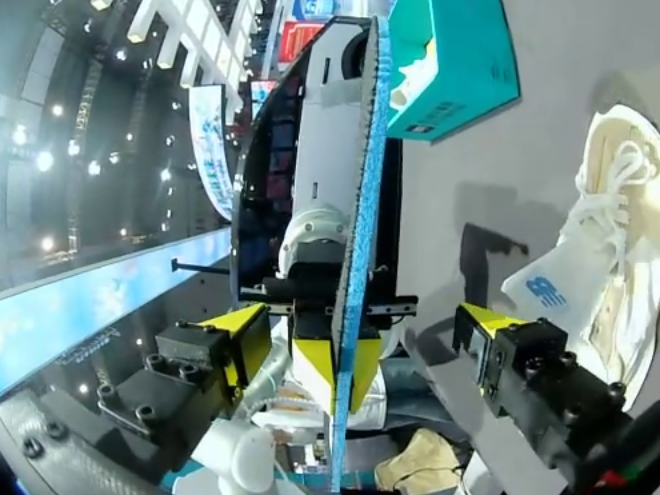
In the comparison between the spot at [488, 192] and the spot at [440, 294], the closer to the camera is the spot at [488, 192].
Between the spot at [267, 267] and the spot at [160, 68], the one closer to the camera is the spot at [267, 267].
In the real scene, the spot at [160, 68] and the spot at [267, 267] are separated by 5.8 metres, point to point.
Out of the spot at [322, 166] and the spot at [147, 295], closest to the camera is the spot at [322, 166].
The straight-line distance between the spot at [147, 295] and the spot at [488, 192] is 7.1 metres.
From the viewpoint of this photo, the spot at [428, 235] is 0.7 metres away.
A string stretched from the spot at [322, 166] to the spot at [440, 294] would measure 2.1 metres.
